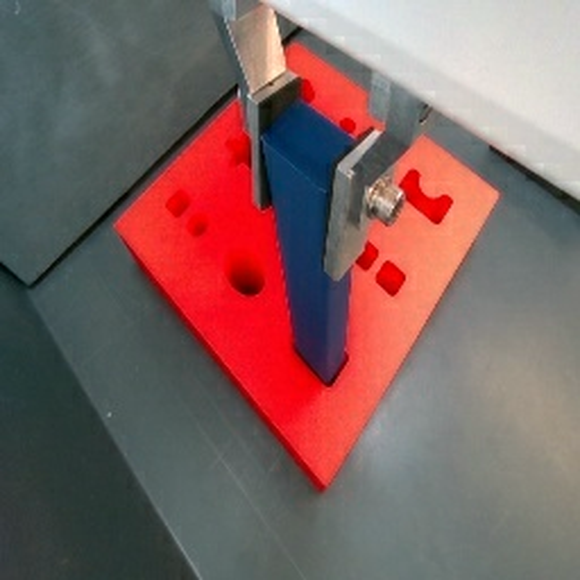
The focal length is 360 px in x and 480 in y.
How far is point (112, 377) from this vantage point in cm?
30.3

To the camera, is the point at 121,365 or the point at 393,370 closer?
the point at 393,370

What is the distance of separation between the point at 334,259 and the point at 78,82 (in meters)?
0.32

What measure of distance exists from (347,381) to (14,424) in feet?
0.70

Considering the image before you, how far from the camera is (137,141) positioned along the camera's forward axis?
36.2 centimetres

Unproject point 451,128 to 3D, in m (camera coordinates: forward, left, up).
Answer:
(0.382, -0.183, 0.134)

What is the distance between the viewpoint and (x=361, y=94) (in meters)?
0.34

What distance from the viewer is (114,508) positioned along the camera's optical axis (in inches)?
9.28

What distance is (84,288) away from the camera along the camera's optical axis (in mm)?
333

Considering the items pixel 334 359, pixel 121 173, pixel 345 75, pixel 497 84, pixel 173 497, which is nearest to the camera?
pixel 497 84

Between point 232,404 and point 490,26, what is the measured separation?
0.26m

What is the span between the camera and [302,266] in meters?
0.16

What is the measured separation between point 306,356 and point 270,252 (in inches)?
3.05

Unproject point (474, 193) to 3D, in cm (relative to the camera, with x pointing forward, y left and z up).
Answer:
(29.2, -15.9, 6.2)

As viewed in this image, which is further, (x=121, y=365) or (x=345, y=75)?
(x=345, y=75)

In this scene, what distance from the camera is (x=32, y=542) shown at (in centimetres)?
17.7

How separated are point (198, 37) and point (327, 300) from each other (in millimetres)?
321

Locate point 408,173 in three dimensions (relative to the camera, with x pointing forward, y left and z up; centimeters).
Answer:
(30.5, -10.9, 7.7)

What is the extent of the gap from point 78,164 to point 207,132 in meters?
0.13

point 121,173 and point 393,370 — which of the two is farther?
point 121,173

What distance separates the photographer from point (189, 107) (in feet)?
1.26

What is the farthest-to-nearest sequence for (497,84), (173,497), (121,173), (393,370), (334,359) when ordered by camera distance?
(121,173)
(173,497)
(393,370)
(334,359)
(497,84)

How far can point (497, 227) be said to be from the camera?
1.108ft
